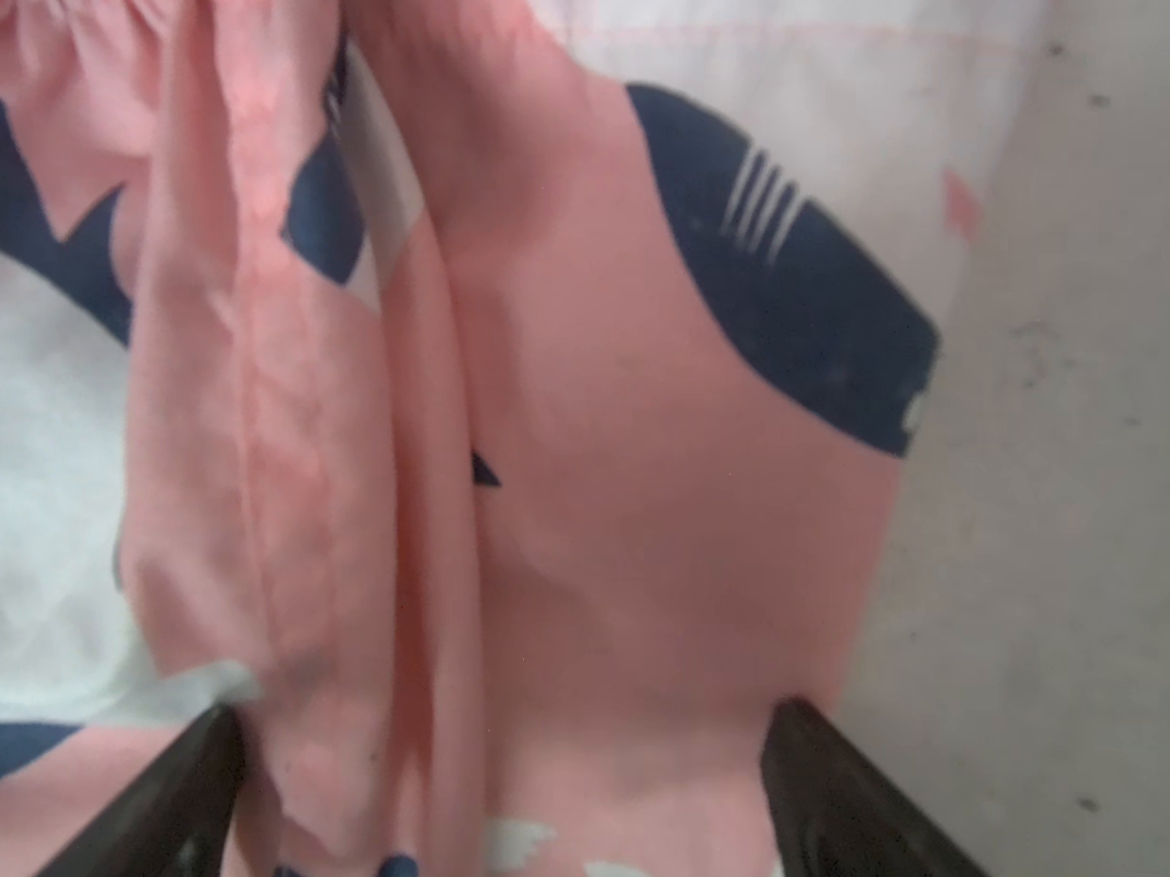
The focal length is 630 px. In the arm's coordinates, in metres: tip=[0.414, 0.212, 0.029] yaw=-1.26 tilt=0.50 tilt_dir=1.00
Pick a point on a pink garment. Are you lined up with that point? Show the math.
Pink garment: at (324, 354)
Where the gripper would land: (503, 734)
Error right in the picture ≈ -0.019 m
Error up in the picture ≈ 0.053 m
Picture right, in the arm's axes = (cos(yaw), sin(yaw)) = (cos(-1.26), sin(-1.26)) = (0.306, -0.952)
Picture up, in the arm's axes = (-sin(yaw), cos(yaw)) = (0.952, 0.306)
Move = error right * picture right + error up * picture up = -0.019 * (0.306, -0.952) + 0.053 * (0.952, 0.306) = (0.045, 0.034) m
Target = tip + move = (0.414, 0.212) + (0.045, 0.034) = (0.459, 0.246) m
Distance to move = sqrt(0.045^2 + 0.034^2) = 0.056 m
Lined up (within 0.02 m)? 0.056 >= 0.02, so no
